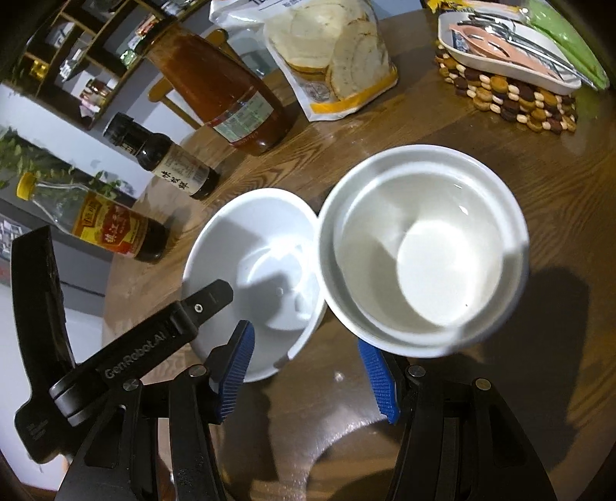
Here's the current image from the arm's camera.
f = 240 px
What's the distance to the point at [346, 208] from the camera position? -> 101 millimetres
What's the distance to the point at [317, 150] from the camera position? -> 200 millimetres
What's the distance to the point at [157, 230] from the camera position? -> 280 millimetres
